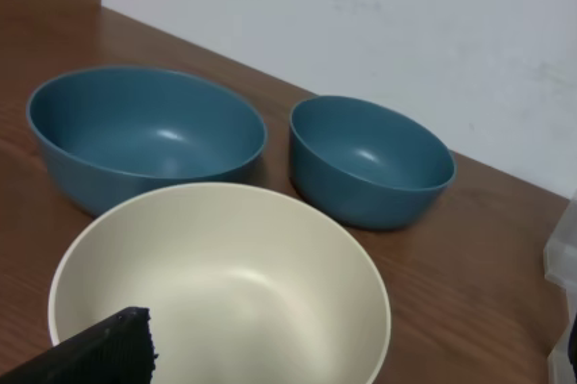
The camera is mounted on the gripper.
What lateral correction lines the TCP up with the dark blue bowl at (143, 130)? left: 7.7 in
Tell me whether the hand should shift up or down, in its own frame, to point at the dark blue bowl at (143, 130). down
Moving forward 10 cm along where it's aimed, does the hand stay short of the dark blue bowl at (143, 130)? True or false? true
